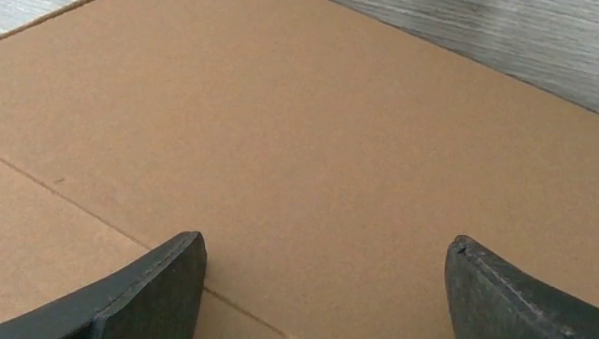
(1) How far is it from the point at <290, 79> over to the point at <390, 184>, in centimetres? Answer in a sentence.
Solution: Measured in 3D, the distance from the point at <290, 79> to the point at <390, 184> is 6.9 centimeters.
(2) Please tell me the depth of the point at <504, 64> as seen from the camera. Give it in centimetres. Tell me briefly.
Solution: The camera depth at the point at <504, 64> is 25.9 centimeters.
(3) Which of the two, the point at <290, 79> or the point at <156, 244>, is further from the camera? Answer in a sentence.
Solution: As for the point at <290, 79> and the point at <156, 244>, the farther away is the point at <290, 79>.
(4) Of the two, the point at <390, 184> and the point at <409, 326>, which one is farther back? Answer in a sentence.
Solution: Of the pair the point at <390, 184> and the point at <409, 326>, the one farther out is the point at <390, 184>.
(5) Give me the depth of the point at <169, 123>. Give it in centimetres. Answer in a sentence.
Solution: In camera coordinates, the point at <169, 123> has a depth of 20.0 centimeters.
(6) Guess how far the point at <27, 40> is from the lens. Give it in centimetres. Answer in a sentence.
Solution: Along the camera's viewing axis, the point at <27, 40> is 22.5 centimeters out.
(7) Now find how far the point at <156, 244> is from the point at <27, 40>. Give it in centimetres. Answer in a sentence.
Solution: The segment joining the point at <27, 40> and the point at <156, 244> has a length of 12.0 centimeters.
